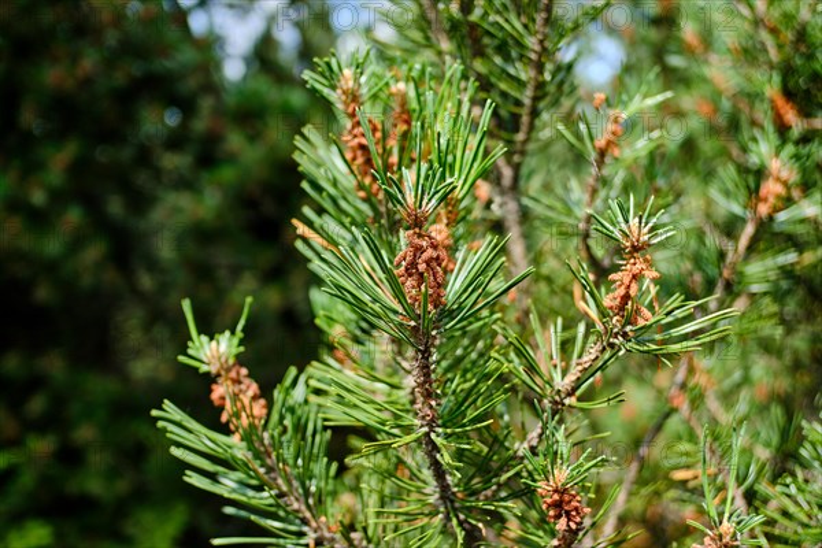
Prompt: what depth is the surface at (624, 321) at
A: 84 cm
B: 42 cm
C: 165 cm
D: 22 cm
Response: B

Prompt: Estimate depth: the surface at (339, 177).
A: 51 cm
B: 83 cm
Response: A

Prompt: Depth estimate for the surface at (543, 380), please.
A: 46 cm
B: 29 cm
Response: A

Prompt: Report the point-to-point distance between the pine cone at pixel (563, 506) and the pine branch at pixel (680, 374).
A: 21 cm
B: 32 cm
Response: A

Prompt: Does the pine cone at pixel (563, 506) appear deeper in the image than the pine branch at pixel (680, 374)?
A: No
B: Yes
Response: A

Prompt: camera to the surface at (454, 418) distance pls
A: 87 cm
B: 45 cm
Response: B

